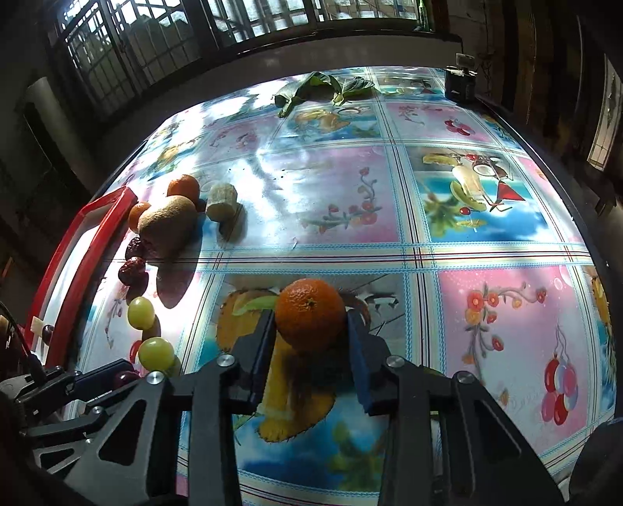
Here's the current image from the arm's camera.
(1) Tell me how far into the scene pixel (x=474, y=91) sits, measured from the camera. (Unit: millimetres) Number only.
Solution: 261
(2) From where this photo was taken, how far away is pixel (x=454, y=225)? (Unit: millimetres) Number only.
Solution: 150
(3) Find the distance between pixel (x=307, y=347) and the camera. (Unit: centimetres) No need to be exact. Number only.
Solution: 11
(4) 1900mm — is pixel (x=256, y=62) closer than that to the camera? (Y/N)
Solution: Y
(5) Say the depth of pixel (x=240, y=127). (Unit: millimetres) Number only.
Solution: 346
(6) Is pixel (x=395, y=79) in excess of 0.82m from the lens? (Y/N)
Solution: N
